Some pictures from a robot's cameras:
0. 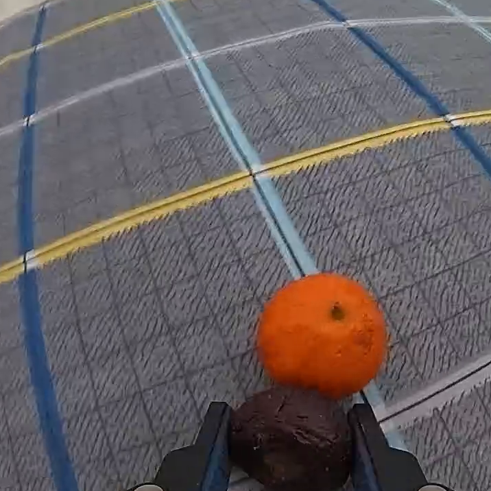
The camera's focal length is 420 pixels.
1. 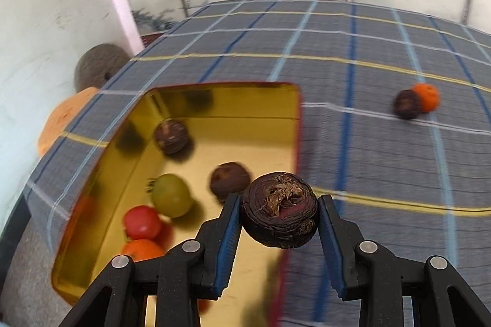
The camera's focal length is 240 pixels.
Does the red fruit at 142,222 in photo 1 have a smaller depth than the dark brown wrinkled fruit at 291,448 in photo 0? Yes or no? No.
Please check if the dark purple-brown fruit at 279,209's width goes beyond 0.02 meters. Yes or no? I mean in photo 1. Yes.
